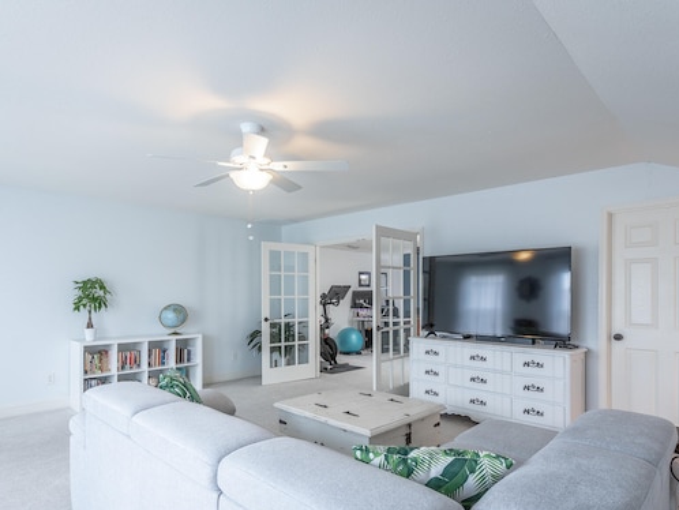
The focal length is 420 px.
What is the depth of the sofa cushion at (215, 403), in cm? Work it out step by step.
Endpoints: (198, 392), (236, 407)
Physical size ≈ 24.8 cm
Size in the image = √((236 − 198)² + (407 − 392)²) = 41 px
Distance from the camera = focal length × physical size ÷ size in the image = 420 × 24.8 ÷ 41 = 254.0 cm
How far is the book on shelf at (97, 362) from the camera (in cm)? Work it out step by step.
Endpoints: (84, 362), (110, 362)
Physical size ≈ 27.4 cm
Size in the image = 110 − 84 = 26 px
Distance from the camera = focal length × physical size ÷ size in the image = 420 × 27.4 ÷ 26 = 442.6 cm
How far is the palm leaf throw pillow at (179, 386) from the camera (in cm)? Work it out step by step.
Endpoints: (157, 382), (202, 401)
Physical size ≈ 25.4 cm
Size in the image = √((202 − 157)² + (401 − 382)²) = 49 px
Distance from the camera = focal length × physical size ÷ size in the image = 420 × 25.4 ÷ 49 = 217.7 cm
